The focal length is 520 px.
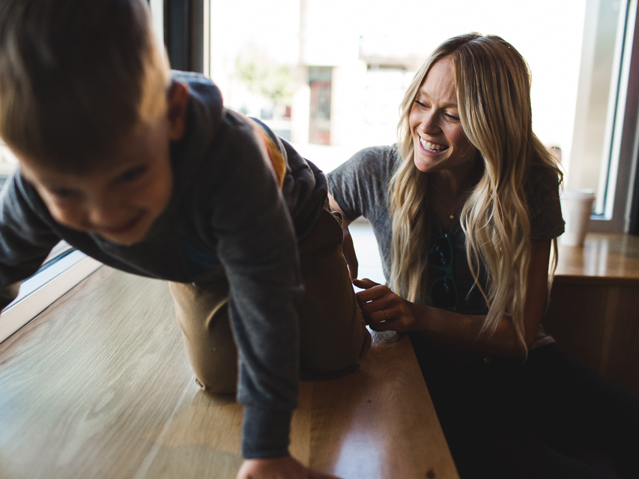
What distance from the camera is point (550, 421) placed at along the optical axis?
1174mm

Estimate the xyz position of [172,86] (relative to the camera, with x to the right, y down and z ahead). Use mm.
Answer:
(-143, -150, 510)

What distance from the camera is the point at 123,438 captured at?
0.74m

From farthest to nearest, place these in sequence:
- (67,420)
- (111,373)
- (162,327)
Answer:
(162,327)
(111,373)
(67,420)

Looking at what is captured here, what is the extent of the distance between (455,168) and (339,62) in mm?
932

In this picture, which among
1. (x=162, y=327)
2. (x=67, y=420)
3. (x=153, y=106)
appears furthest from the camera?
(x=162, y=327)

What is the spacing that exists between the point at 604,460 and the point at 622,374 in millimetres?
563

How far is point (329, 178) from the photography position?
131cm

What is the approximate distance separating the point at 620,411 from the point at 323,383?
65 cm

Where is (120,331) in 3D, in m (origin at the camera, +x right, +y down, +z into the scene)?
(-0.41, 0.19, 1.07)

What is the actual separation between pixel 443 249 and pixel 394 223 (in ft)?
0.41

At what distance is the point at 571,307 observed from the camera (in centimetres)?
147

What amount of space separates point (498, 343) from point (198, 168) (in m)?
0.81

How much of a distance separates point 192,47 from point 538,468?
1.59 meters

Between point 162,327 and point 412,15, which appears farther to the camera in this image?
point 412,15

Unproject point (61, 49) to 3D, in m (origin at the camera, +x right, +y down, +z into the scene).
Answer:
(-0.20, -0.15, 0.40)

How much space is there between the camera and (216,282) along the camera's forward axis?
2.77ft

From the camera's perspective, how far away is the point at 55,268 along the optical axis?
127 cm

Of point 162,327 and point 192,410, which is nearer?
point 192,410

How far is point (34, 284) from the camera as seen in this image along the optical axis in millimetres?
1158

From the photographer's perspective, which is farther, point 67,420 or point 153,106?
point 67,420

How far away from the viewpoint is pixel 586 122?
197 centimetres

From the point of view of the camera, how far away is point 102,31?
42cm
